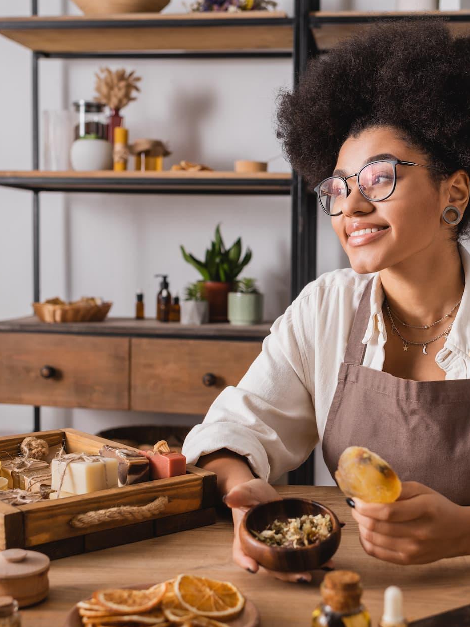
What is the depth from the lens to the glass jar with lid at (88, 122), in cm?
309.6
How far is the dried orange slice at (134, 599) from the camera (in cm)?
91.6
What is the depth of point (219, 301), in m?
3.172
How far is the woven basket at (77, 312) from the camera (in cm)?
311.1
